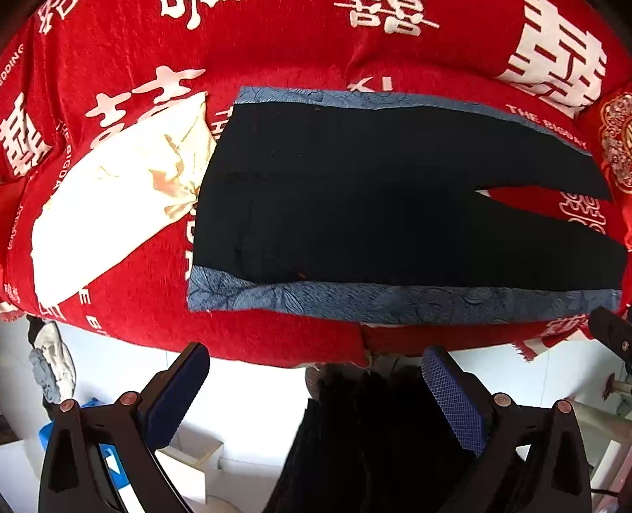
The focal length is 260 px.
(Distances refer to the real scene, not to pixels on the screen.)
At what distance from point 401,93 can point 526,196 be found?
0.265 meters

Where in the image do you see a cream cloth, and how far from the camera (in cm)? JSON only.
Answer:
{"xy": [113, 195], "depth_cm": 31.9}

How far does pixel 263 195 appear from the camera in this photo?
29.7cm

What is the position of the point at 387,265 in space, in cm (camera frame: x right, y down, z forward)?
(8.0, 0.9, 27.6)

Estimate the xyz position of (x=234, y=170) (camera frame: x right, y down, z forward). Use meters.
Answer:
(-0.105, -0.113, 0.307)

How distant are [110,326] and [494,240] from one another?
61.1 centimetres

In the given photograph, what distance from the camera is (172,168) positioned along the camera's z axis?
317mm

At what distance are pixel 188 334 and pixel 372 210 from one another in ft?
0.959

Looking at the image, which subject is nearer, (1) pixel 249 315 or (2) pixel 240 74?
(1) pixel 249 315

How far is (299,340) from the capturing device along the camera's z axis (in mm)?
308

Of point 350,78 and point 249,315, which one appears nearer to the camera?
point 249,315

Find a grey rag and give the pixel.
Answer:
(48,374)

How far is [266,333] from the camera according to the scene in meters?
0.306

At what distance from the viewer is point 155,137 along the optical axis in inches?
13.51

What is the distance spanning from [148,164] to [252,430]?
2.661 feet

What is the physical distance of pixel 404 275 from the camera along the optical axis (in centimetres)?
27.4

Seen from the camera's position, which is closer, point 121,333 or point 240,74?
point 121,333

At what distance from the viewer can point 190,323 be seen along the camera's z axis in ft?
1.002

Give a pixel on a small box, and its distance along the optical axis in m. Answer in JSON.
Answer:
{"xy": [192, 464], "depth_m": 0.506}

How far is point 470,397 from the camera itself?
62mm
